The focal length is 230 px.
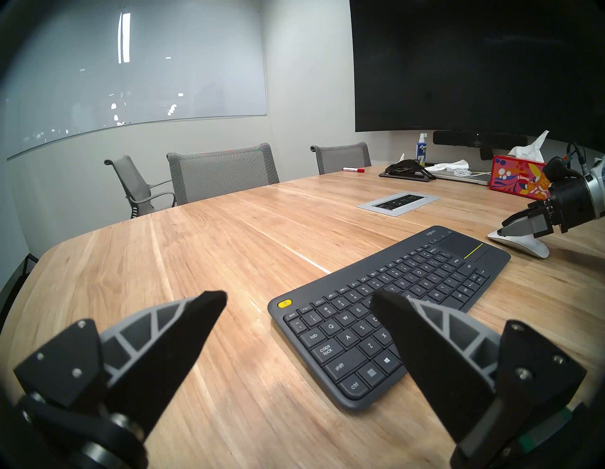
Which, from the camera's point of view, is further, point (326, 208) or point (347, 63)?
point (347, 63)

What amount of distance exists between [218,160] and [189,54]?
6.510ft

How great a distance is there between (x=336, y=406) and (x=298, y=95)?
8.095ft

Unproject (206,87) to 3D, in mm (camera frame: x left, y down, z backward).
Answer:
(999, -1516, -2194)

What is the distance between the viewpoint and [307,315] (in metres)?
0.222

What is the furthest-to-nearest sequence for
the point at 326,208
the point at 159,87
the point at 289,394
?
1. the point at 159,87
2. the point at 326,208
3. the point at 289,394

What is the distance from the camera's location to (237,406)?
160 mm

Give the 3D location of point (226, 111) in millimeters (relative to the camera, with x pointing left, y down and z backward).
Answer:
(826, -1336, -2384)

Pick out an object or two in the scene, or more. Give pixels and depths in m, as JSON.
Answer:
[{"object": "keyboard", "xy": [362, 309], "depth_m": 0.227}, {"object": "mouse", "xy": [523, 245], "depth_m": 0.325}]

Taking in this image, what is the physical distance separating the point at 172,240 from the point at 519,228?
64.3cm

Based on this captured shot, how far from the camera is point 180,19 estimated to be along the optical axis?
5.943 feet

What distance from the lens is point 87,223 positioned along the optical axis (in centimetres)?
189.9

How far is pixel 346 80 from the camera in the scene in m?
1.657

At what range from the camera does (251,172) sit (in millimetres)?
1020

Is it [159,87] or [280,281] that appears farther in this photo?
[159,87]

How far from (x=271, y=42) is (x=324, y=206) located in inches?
100.95

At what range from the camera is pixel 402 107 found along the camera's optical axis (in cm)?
126.5

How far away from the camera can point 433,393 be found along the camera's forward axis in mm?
65
